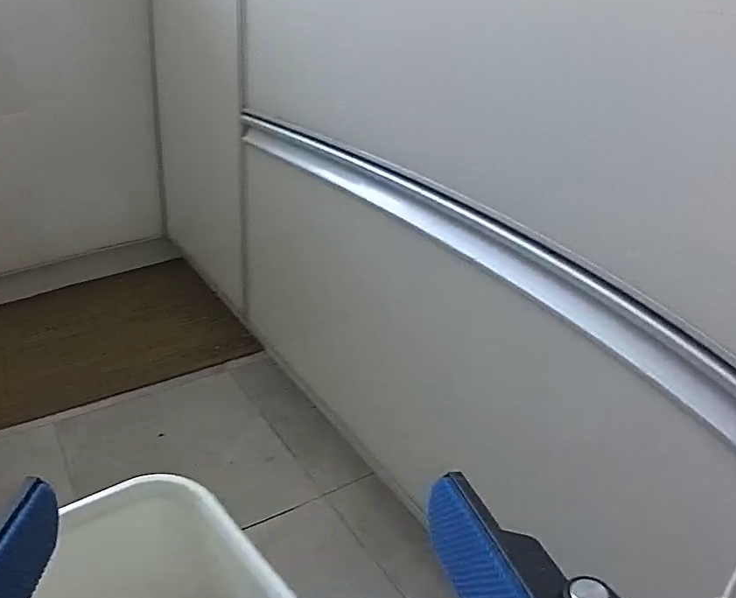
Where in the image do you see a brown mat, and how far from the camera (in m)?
(80, 351), 0.825 m

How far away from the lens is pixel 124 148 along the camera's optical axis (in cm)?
92.1

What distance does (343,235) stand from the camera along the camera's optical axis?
544 millimetres

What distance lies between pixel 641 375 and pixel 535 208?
0.127 meters

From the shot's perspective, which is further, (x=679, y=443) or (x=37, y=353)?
(x=37, y=353)

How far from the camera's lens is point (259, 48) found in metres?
0.579

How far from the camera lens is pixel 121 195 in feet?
3.154

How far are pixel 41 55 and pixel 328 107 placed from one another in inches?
23.90

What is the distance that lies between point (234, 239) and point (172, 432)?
0.295 metres

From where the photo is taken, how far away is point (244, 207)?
28.20 inches

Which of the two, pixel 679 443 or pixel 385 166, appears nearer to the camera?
pixel 679 443

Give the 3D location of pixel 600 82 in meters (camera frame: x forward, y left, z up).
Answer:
(0.284, -0.145, 0.128)

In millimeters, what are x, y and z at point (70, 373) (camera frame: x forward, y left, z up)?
(774, 478, -118)

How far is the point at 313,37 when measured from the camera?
0.493 m

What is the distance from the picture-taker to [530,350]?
380mm

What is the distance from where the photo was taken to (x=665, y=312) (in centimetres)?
28.4

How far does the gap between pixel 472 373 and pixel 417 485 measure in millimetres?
165

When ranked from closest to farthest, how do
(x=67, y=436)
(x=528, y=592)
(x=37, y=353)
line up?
(x=528, y=592)
(x=67, y=436)
(x=37, y=353)
